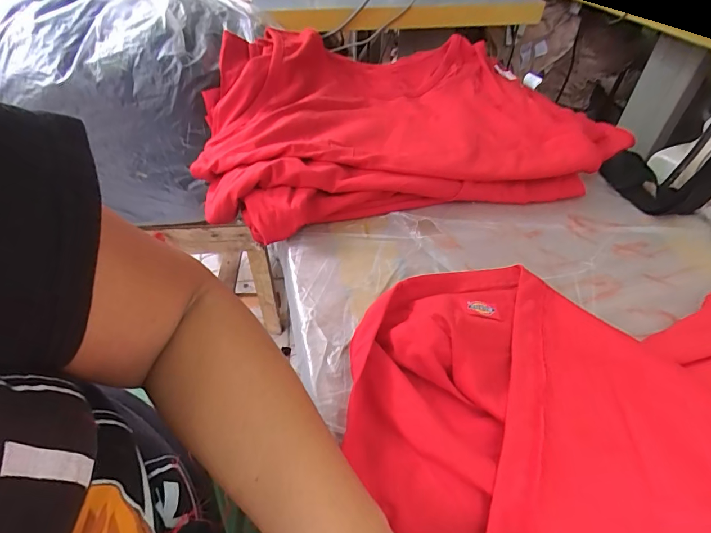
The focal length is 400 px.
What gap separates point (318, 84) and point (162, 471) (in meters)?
0.509

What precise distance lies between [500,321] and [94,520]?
0.315m

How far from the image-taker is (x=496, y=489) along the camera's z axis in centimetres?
25.7

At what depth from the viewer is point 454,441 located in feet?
0.915

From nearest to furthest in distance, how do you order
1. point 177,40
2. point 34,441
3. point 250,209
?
point 34,441, point 250,209, point 177,40

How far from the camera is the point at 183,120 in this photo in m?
0.604

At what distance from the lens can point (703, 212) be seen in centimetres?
46.5

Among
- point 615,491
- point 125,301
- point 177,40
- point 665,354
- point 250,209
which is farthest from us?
point 177,40

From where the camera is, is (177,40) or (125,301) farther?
(177,40)

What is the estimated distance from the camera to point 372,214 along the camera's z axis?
47.6 cm

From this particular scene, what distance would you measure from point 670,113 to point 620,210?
597mm

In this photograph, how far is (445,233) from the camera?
45.5cm

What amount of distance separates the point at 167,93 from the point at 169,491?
1.737 feet

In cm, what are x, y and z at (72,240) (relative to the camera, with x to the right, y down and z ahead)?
(-11.9, -1.1, 16.9)

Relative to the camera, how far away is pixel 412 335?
320 mm

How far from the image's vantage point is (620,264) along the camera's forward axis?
421mm

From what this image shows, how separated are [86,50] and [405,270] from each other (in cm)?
54.5

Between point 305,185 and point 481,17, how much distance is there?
521 mm

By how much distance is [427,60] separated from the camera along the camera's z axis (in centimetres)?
67.4

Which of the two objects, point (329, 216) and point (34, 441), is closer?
point (34, 441)

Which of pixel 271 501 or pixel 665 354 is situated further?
pixel 665 354

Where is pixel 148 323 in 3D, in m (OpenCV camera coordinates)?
(-0.112, 0.031, 0.218)

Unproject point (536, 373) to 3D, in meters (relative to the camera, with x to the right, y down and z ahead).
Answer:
(0.144, 0.085, 0.318)
